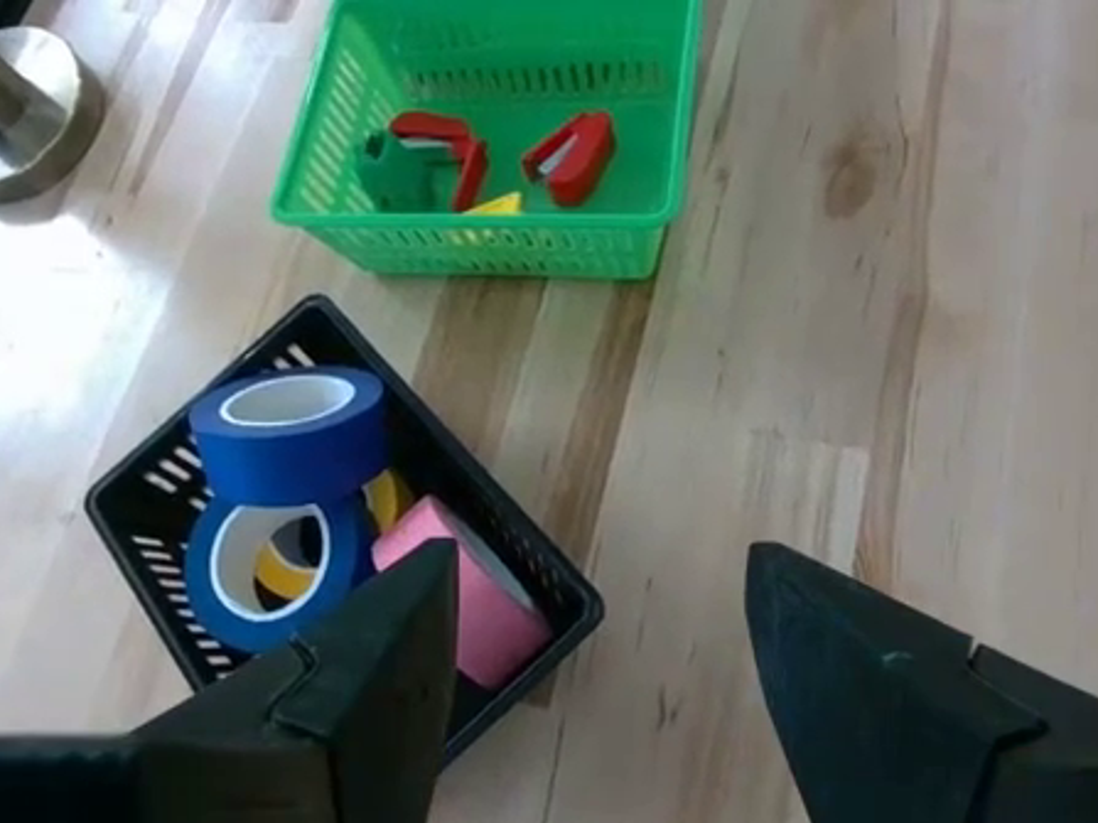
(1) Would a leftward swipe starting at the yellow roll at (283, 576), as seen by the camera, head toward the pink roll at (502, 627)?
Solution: No
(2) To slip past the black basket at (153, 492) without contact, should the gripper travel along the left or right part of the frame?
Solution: Right
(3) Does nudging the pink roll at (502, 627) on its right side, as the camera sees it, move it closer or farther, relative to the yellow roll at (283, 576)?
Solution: Closer
